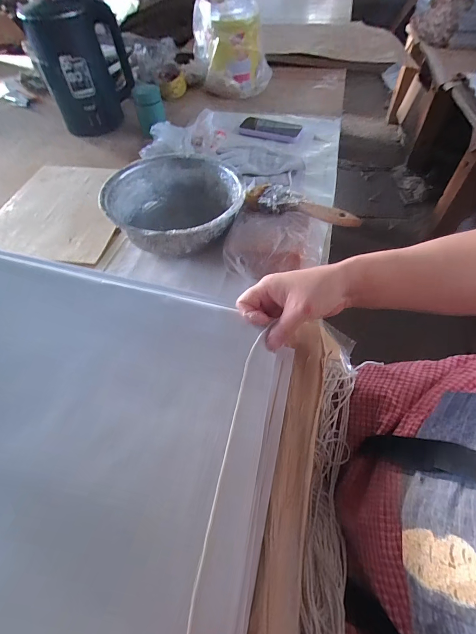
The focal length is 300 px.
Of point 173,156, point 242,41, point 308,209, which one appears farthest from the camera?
point 242,41

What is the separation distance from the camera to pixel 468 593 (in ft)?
0.67

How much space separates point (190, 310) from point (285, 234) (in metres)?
0.18

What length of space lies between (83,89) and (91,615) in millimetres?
911

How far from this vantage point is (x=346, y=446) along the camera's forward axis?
0.38m

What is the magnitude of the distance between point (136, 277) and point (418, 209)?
165.1 centimetres

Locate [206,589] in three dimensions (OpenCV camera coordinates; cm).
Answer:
(-2.3, 20.6, 22.4)

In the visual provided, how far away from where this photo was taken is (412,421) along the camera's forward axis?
32.6 cm

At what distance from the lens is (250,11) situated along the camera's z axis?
2.509ft

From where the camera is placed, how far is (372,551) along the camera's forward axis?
0.29 m

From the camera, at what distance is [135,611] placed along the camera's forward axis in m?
0.21

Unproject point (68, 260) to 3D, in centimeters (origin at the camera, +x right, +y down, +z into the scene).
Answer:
(-27.3, -9.1, 47.7)

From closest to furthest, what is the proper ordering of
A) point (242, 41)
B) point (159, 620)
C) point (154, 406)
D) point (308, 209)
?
point (159, 620) < point (154, 406) < point (308, 209) < point (242, 41)

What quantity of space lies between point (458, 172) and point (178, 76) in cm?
105.2

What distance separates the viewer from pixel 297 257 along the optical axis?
39.6cm

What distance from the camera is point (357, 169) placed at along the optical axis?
6.097 ft

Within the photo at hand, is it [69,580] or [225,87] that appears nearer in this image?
[69,580]

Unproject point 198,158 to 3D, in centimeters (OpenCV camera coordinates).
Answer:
(-7.0, -27.9, 52.0)

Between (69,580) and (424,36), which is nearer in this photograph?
(69,580)

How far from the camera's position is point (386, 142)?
2022 mm

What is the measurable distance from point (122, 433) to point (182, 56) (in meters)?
1.24

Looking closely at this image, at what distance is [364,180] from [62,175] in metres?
1.69

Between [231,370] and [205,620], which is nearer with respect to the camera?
[205,620]
